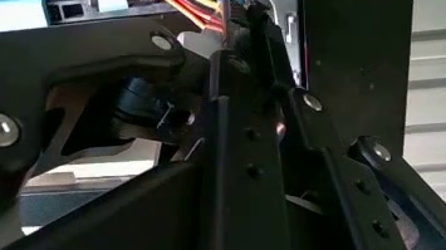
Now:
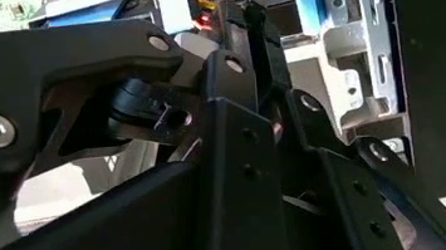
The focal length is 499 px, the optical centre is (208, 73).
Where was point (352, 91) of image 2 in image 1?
hidden
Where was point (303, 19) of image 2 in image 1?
hidden
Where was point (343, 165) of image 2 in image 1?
on the gripper
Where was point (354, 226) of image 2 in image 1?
on the gripper
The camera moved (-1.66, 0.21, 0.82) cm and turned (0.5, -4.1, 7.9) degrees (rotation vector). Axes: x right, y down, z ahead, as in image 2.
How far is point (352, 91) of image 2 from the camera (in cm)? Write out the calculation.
In image 1: hidden, so can't triangulate
Depth by eye ≈ 18.6 cm
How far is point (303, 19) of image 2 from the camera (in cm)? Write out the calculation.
In image 1: hidden, so can't triangulate
Depth by eye ≈ 17.1 cm
